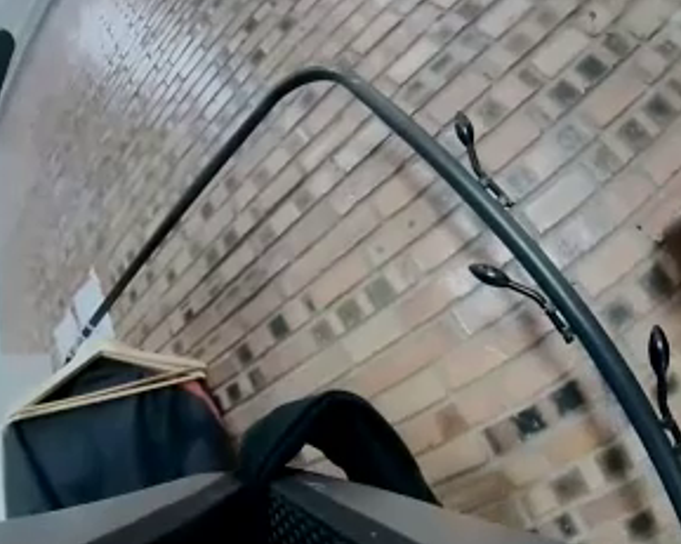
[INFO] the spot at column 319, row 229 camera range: 28.2 inches
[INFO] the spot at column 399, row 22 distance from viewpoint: 26.9 inches
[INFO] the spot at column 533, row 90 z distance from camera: 22.2 inches
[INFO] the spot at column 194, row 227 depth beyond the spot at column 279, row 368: 6.3 inches
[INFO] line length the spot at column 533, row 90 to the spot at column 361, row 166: 13.2 inches
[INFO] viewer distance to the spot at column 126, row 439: 23.5 inches
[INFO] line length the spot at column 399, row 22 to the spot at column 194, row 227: 27.0 inches
